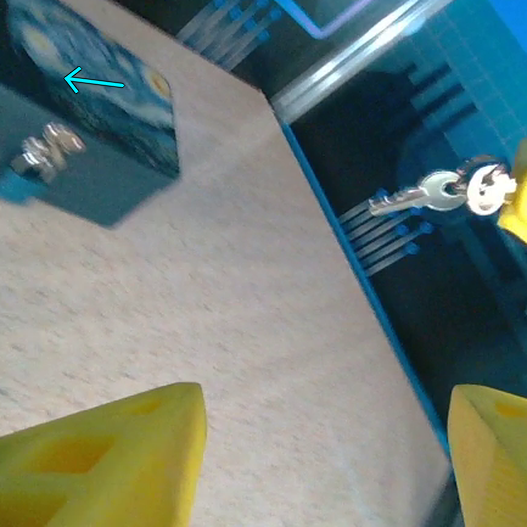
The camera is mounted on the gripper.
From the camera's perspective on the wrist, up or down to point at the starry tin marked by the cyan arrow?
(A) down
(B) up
B

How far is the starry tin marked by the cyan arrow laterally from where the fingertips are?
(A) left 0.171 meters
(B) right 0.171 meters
A

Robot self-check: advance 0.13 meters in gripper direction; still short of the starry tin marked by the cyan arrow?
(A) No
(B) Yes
B

